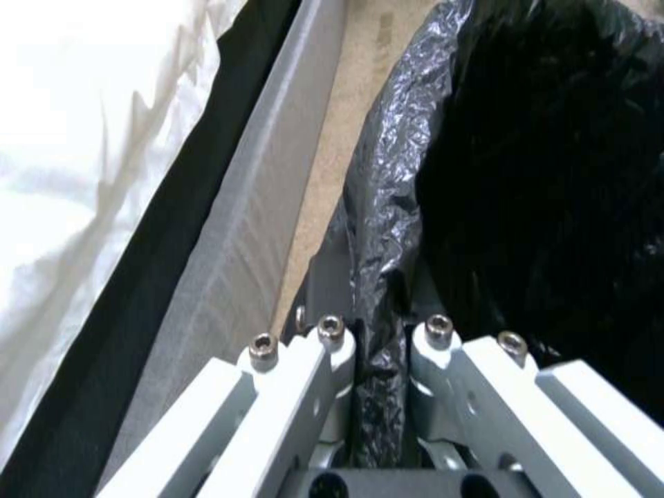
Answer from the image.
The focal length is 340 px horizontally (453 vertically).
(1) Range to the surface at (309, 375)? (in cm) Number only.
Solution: 7.5
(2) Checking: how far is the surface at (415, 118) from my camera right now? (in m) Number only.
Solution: 0.116
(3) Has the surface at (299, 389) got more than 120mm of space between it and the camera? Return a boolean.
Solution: false
